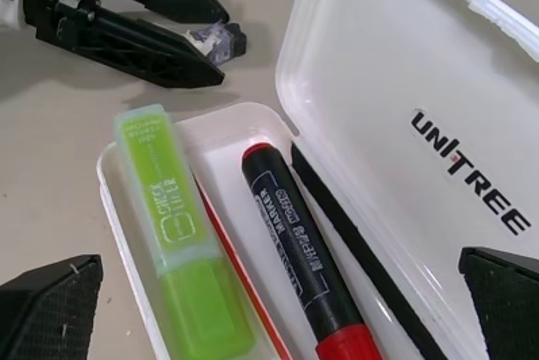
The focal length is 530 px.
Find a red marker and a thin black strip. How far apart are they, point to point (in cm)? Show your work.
Red marker: at (316, 294), depth ≈ 19.2 cm
Thin black strip: at (382, 294), depth ≈ 20.3 cm
Difference in the image plane ≈ 2.7 cm
Depth difference = 20.3 - 19.2 = 1.1 cm
Straight-line distance = √(difference in the image plane² + depth difference²) = √(2.7² + 1.1²) = 2.9 cm
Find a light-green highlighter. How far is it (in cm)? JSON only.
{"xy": [180, 238], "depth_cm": 20.3}
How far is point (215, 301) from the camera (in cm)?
19.2
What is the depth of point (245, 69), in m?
0.314
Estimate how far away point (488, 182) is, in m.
0.172
